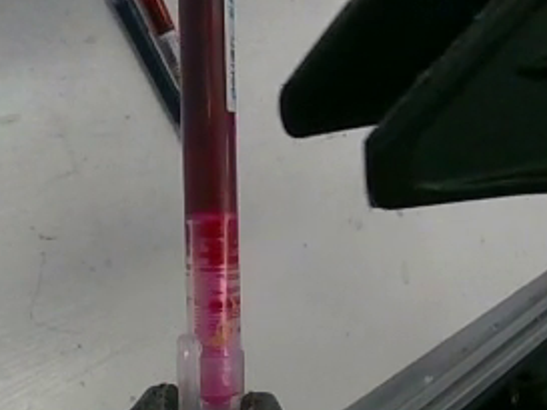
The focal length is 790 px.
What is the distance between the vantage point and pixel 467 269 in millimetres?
566

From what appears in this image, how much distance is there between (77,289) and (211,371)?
9.14 inches

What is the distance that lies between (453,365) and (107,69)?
0.315 metres

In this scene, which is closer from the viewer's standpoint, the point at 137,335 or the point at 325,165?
the point at 137,335

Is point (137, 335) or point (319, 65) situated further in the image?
point (137, 335)

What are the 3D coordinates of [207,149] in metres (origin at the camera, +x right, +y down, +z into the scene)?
(-0.012, -0.009, 0.139)

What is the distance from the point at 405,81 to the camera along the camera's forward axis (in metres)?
0.205

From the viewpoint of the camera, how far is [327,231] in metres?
0.473

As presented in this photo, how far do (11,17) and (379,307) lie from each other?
0.900 ft

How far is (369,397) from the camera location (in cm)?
48.4

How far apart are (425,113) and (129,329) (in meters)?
0.255

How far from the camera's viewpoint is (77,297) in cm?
35.6

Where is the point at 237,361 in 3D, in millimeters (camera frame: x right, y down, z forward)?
(-7, 29, 142)

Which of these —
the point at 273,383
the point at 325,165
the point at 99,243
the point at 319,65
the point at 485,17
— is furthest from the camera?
the point at 325,165

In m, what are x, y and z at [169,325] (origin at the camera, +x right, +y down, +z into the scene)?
(-0.052, 0.060, 0.388)

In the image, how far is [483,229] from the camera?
585mm

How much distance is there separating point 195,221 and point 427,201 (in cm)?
4.5

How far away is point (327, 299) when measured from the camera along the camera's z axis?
1.531 feet

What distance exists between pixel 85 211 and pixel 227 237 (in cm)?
23.9

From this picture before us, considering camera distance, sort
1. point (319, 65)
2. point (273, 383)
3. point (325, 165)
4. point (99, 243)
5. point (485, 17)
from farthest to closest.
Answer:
point (325, 165)
point (273, 383)
point (99, 243)
point (319, 65)
point (485, 17)

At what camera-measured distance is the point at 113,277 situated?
370 mm

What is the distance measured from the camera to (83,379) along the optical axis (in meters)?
0.352
